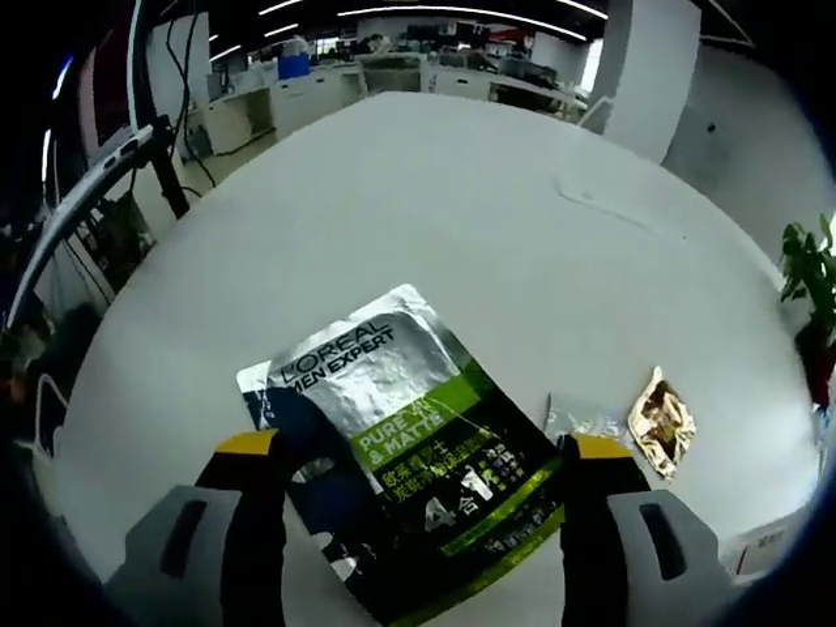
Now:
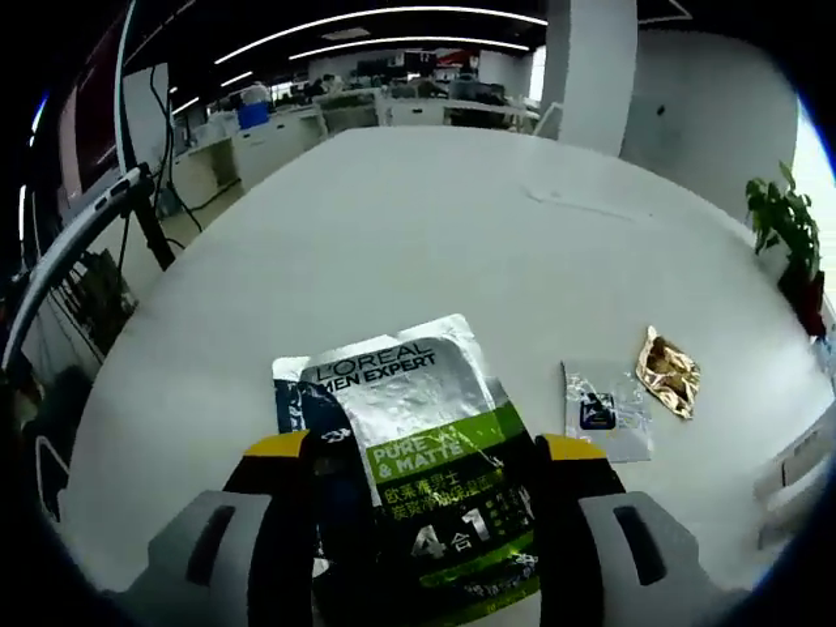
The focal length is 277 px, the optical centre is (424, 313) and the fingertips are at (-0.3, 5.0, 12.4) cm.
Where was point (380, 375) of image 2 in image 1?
[344, 363]
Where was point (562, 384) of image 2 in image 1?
[543, 418]
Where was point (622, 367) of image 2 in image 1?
[612, 413]
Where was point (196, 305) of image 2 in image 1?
[196, 267]
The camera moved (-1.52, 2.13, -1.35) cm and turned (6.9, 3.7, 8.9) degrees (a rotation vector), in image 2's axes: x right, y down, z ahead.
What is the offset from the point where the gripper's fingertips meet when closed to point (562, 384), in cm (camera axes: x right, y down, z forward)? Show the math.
Same point in image 1: (543, 418)
Lens distortion: significant, but it mostly cancels in the depth
With the camera's turn undone = (543, 418) rotated by (-6.9, -3.7, -8.9) degrees = (545, 435)
Shift in y = 435 - 384 = 51 px
Pixels from centre = 435 - 313 = 122 px
Depth = (focal length * move down - pixels from centre * move ahead) / shift = (277 * 2.13 - 122 * (-1.35)) / 51 = (590.01 - (-164.7)) / 51 = 754.71 / 51 = 14.8 cm
Right of the camera ≈ 8.3 cm
Down from the camera ≈ 4.3 cm
Offset = (right, down, depth) - fingertips = (8.3, 4.3, 14.8) - (-0.3, 5.0, 12.4) = (8.6, -0.7, 2.4) cm
If I closed now, would that point be between the fingertips? no
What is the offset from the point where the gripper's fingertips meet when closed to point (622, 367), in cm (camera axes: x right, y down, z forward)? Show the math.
Same point in image 1: (612, 413)
Lens distortion: significant, but it mostly cancels in the depth
With the camera's turn undone = (612, 413) rotated by (-6.9, -3.7, -8.9) degrees = (610, 417)
Shift in y = 417 - 367 = 50 px
Pixels from centre = 417 - 313 = 104 px
Depth = (focal length * move down - pixels from centre * move ahead) / shift = (277 * 2.13 - 104 * (-1.35)) / 50 = (590.01 - (-140.4)) / 50 = 730.41 / 50 = 14.6 cm
Right of the camera ≈ 13.1 cm
Down from the camera ≈ 3.6 cm
Offset = (right, down, depth) - fingertips = (13.1, 3.6, 14.6) - (-0.3, 5.0, 12.4) = (13.4, -1.4, 2.2) cm
If I closed now, would that point be between the fingertips? no
